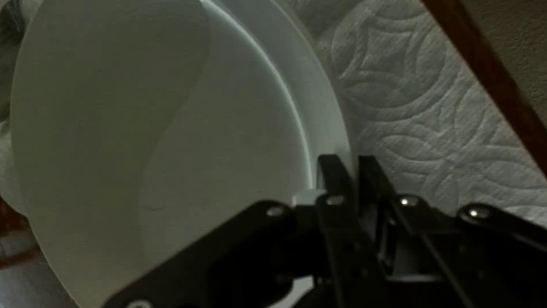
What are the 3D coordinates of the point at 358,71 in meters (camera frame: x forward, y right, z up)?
(0.183, 0.037, 0.036)

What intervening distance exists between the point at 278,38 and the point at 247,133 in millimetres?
50

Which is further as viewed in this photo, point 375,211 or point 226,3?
point 226,3

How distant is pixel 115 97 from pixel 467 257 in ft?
0.62

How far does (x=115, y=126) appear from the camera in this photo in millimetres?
232

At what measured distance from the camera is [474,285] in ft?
0.28

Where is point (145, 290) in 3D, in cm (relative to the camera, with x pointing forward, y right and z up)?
(9.0, -2.7, -2.9)

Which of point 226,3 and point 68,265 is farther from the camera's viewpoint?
point 68,265

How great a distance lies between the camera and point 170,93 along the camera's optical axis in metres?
0.21

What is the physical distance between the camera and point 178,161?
223mm

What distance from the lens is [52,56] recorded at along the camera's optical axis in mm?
217

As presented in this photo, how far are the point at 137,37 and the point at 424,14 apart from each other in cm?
13.4

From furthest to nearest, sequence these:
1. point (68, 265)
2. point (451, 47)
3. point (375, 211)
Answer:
point (68, 265) → point (451, 47) → point (375, 211)

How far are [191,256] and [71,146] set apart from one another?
0.17m

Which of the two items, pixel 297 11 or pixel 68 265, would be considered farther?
pixel 68 265

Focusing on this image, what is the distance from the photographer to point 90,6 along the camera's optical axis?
7.86 inches

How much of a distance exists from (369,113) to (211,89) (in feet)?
0.25

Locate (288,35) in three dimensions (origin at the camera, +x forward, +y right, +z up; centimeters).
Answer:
(16.7, 0.6, 4.8)

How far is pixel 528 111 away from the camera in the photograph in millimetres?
161

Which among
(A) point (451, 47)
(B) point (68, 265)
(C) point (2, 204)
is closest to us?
(A) point (451, 47)

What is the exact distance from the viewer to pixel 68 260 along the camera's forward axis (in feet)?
0.79

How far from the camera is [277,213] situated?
0.12 m

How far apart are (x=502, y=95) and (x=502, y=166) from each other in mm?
28
